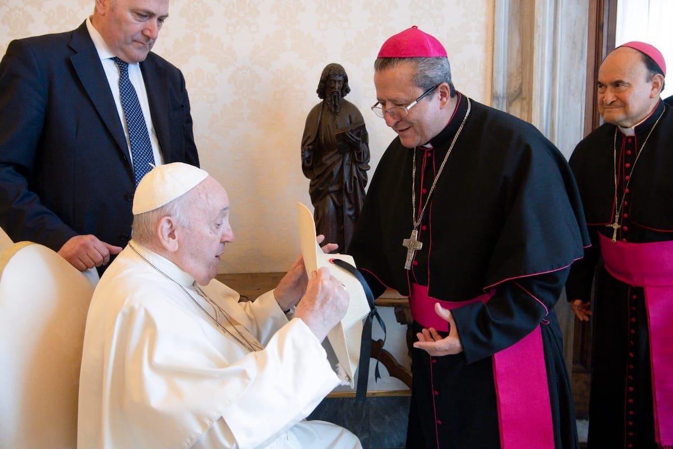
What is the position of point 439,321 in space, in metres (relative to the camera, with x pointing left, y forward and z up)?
(-0.37, 2.04, -0.35)

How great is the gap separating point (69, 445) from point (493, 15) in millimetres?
3104

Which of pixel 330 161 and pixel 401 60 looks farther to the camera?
pixel 330 161

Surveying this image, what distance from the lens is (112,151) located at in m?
2.41

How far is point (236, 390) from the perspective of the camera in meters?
1.58

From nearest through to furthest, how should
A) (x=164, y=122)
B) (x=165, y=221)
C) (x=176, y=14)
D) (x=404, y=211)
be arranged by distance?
1. (x=165, y=221)
2. (x=404, y=211)
3. (x=164, y=122)
4. (x=176, y=14)

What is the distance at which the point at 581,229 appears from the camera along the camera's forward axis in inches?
81.9

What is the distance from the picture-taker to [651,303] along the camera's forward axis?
2.51 meters

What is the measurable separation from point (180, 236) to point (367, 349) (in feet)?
2.50

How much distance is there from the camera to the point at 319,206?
10.1 feet

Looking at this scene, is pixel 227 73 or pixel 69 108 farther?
pixel 227 73

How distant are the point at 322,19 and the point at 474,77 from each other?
39.2 inches

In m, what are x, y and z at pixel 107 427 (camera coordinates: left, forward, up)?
(0.65, 1.62, -0.58)

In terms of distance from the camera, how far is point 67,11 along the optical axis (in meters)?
3.38

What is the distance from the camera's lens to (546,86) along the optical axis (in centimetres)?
329

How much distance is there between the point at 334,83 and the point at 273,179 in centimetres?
89

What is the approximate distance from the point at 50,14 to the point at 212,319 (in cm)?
242

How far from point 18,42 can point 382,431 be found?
2970mm

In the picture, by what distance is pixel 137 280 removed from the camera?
1.74 m

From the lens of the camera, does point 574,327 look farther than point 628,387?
Yes

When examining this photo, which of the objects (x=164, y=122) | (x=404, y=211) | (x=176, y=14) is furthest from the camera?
(x=176, y=14)

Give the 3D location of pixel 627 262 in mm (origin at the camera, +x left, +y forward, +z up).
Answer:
(-1310, 2562, -173)

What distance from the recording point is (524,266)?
5.83 ft
